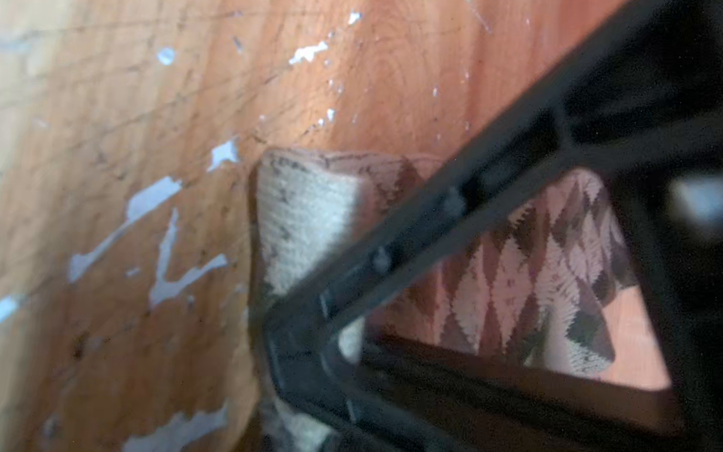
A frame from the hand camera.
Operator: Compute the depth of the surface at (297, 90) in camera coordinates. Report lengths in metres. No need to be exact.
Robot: Roughly 0.09 metres from the viewpoint.
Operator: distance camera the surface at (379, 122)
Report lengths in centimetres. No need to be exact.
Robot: Depth: 12 centimetres.
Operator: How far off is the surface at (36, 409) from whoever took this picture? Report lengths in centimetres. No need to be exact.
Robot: Approximately 6 centimetres.
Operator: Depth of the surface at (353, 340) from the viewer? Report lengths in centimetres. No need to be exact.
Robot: Maybe 8 centimetres.
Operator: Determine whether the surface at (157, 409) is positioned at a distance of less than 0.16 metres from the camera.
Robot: yes
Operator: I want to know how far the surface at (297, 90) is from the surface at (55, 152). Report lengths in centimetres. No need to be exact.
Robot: Looks like 5 centimetres.
